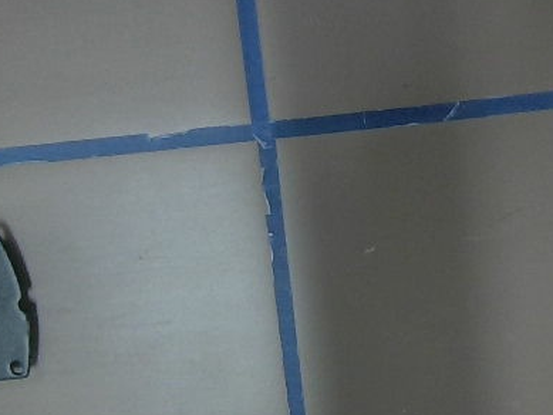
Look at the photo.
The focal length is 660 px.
<question>Let me know the depth of the surface at column 297, row 363.</question>
<answer>0.392 m</answer>
<question>What's the distance to the surface at column 529, row 411 from the camera position?</question>
<answer>0.391 m</answer>
<question>What is the distance between the camera and the surface at column 195, row 198?</question>
<answer>0.373 m</answer>
<question>the depth at the surface at column 381, row 87?</question>
<answer>0.353 m</answer>
<question>Is the surface at column 158, row 58 more distant from the camera than 0.2 m? Reply YES or NO.</question>
<answer>YES</answer>
<question>What's the distance to the surface at column 275, row 215 from the camera position?</question>
<answer>0.372 m</answer>
<question>How far is the surface at column 316, row 394 from me, looking through this camera?</question>
<answer>0.396 m</answer>
